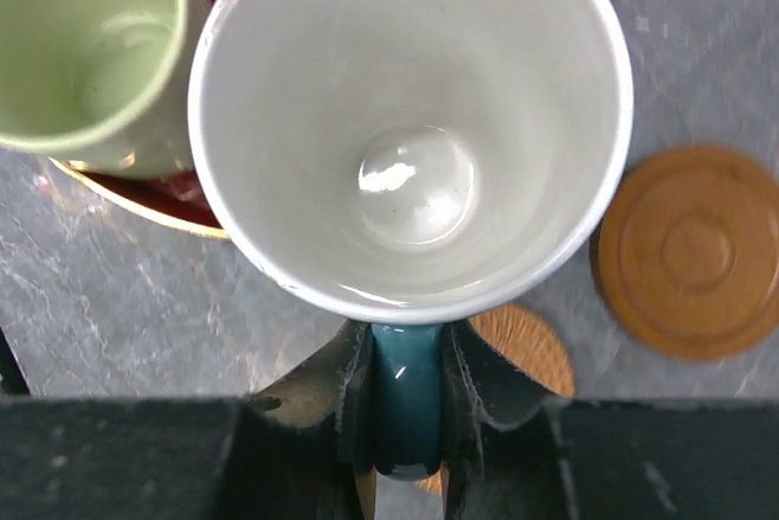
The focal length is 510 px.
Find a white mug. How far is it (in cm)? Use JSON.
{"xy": [411, 98], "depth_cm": 14.6}
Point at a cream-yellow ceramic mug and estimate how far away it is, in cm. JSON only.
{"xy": [56, 42], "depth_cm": 21.8}
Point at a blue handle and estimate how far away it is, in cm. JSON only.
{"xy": [407, 346], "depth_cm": 10.9}
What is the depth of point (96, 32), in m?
0.229
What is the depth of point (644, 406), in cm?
3.4
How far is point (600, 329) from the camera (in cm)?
26.1
